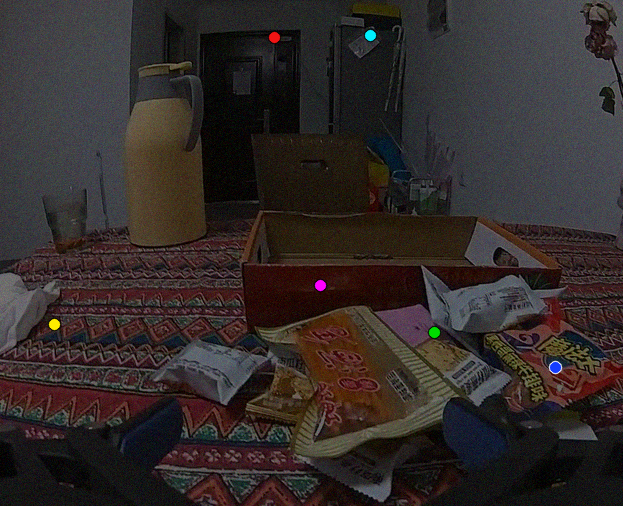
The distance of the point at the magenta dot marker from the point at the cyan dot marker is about 3.085 metres.
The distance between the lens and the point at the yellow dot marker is 0.379 metres.
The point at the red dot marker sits 4.378 metres from the camera.
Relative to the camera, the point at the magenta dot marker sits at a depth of 0.358 metres.
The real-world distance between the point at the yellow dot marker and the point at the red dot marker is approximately 4.798 metres.
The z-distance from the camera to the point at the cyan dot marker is 2.865 metres.
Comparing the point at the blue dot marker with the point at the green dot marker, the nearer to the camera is the point at the blue dot marker.
